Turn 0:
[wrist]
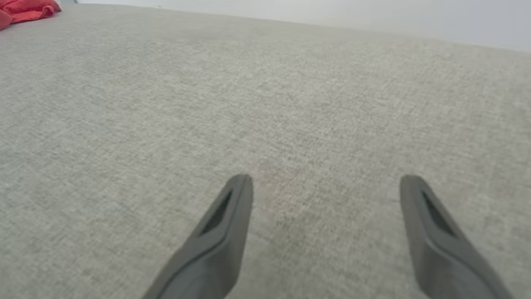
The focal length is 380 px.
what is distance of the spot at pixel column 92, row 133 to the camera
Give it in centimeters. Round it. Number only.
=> 17
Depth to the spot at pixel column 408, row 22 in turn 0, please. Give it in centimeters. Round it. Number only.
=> 44
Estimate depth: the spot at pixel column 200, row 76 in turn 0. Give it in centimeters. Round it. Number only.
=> 21
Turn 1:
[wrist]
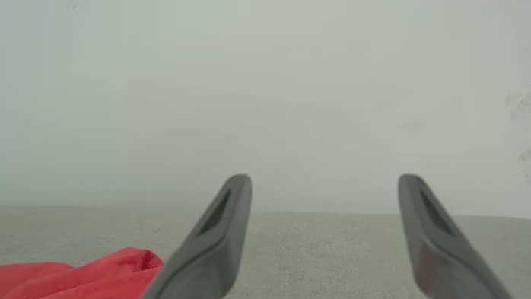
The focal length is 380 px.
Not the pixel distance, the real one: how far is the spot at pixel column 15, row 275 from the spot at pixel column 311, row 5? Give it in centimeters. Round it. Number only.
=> 48
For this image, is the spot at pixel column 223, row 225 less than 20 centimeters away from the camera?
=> Yes
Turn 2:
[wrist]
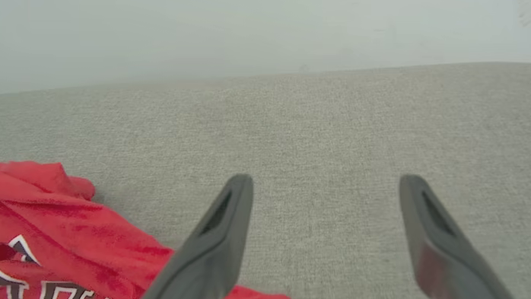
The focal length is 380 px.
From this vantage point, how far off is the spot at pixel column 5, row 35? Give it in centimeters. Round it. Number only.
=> 62
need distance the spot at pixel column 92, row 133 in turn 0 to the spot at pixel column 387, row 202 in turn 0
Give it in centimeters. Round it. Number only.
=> 13
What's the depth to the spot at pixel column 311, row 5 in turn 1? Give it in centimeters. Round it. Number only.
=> 55
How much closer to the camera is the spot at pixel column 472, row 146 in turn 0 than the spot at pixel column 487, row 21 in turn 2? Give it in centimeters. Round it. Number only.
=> 41
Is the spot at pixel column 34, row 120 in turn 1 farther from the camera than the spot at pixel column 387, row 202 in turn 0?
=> Yes
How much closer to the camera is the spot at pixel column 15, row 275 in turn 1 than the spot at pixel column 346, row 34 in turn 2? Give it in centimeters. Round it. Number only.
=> 26
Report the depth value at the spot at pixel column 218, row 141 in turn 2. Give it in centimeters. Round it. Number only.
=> 32
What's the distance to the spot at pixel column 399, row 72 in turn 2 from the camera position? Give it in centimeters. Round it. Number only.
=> 40
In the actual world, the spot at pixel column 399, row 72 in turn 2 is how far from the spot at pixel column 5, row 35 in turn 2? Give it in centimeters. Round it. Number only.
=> 59
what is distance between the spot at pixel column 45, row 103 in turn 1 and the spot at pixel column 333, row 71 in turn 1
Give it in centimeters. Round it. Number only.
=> 48
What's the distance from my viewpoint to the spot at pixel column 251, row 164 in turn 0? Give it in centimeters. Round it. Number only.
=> 14
